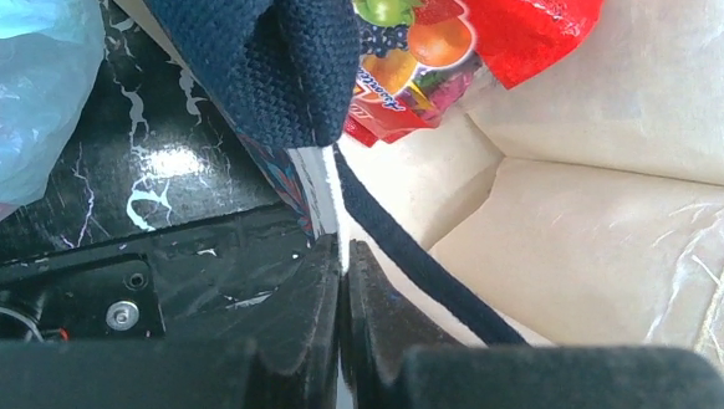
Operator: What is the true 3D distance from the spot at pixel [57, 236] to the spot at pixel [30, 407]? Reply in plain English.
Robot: The distance from the spot at pixel [57, 236] to the spot at pixel [30, 407] is 333 millimetres.
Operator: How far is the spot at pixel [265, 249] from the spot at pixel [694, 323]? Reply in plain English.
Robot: The spot at pixel [694, 323] lies at a distance from the spot at pixel [265, 249] of about 258 millimetres.
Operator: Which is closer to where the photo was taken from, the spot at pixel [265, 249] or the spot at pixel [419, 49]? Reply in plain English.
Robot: Between the spot at pixel [265, 249] and the spot at pixel [419, 49], the one that comes first in depth is the spot at pixel [419, 49].
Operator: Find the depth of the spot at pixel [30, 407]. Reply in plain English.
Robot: The spot at pixel [30, 407] is at a depth of 31 millimetres.
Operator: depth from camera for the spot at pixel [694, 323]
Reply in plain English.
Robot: From the viewpoint of this photo, the spot at pixel [694, 323] is 233 millimetres away.
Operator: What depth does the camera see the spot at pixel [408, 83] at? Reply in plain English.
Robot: The estimated depth of the spot at pixel [408, 83] from the camera is 306 millimetres.
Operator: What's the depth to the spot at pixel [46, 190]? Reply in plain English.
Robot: The spot at pixel [46, 190] has a depth from the camera of 311 millimetres.
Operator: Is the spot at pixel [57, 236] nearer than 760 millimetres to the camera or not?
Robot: Yes
